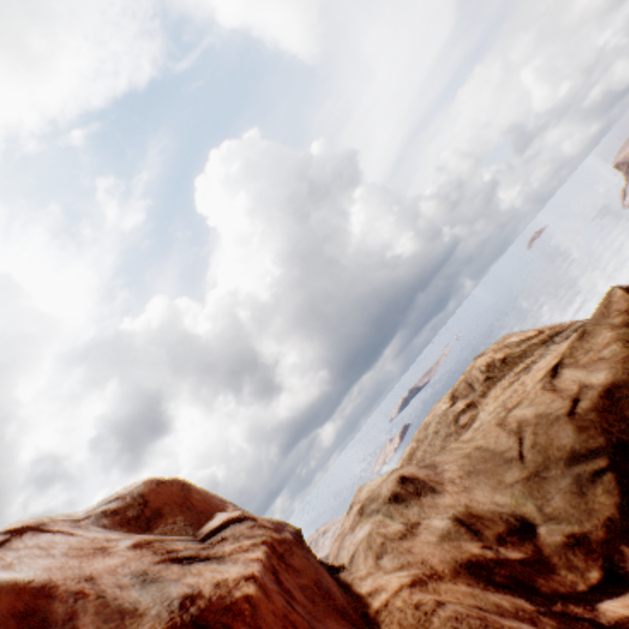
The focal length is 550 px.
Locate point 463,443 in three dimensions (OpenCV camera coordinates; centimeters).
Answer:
(283, 250, 1084)

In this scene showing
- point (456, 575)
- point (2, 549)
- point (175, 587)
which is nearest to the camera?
point (175, 587)

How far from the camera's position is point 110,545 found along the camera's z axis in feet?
20.8

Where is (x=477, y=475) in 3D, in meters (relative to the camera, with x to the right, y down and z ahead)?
(2.65, 2.68, 9.29)

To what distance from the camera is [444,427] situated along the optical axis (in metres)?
13.2

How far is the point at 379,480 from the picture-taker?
1134 cm

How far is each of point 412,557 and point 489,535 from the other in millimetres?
1176

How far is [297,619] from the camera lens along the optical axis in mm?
5001

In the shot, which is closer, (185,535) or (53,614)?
(53,614)

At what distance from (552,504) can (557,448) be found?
82cm

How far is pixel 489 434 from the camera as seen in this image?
989 cm

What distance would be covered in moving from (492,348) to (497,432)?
15.5 feet

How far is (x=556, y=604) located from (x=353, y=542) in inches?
153

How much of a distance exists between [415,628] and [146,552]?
9.83 ft

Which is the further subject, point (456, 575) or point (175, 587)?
point (456, 575)

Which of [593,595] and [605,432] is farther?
[605,432]

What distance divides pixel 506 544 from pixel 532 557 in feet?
1.27

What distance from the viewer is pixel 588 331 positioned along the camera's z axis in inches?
363

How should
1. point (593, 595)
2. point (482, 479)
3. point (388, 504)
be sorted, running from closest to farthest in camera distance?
point (593, 595) < point (482, 479) < point (388, 504)

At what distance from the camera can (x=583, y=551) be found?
6797mm

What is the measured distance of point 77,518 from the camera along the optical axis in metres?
7.97

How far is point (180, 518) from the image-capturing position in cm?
812

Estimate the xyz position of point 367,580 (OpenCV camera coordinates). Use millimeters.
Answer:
(622, 3273, 6808)
